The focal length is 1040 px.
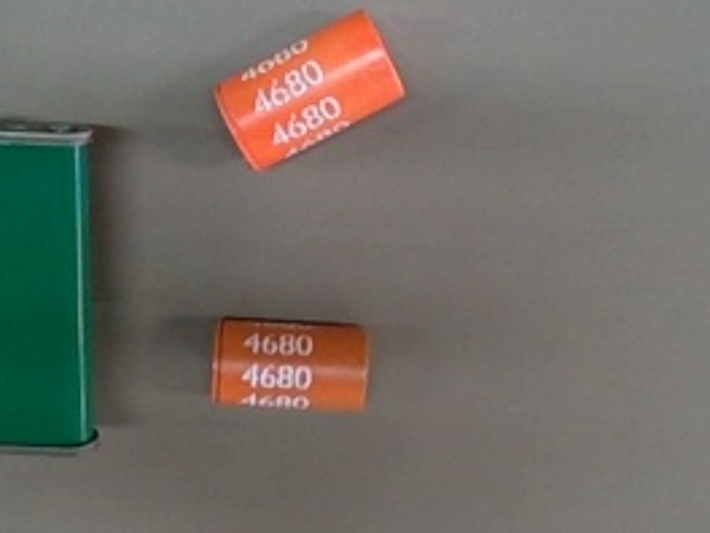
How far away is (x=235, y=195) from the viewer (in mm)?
542

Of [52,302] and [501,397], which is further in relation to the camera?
[501,397]

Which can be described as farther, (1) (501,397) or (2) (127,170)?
(1) (501,397)

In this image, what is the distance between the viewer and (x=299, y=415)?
58.4cm

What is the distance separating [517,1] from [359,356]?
0.627 ft

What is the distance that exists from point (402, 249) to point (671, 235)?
5.57 inches

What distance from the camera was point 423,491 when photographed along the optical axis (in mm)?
604

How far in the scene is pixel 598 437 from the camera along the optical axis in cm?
60.0

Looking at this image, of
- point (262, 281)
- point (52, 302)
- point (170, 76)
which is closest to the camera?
point (52, 302)

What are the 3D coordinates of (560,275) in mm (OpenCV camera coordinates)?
(109, 6, 568)

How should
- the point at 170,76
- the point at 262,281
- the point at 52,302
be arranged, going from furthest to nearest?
the point at 262,281 → the point at 170,76 → the point at 52,302

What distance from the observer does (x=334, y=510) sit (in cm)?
60.4

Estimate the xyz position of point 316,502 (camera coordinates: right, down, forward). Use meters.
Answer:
(-0.023, 0.138, 0.602)

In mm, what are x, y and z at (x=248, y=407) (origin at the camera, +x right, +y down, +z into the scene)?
(-60, 80, 580)

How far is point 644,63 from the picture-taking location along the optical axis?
0.535 meters

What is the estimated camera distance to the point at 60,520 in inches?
23.36

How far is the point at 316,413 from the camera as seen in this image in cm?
58.4

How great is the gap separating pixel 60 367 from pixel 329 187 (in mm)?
165

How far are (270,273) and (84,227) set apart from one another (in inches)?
4.54

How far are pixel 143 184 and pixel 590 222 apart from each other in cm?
23.4

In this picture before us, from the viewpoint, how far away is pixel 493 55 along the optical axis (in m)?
0.529

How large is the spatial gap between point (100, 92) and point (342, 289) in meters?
0.162

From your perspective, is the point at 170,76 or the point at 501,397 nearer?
the point at 170,76
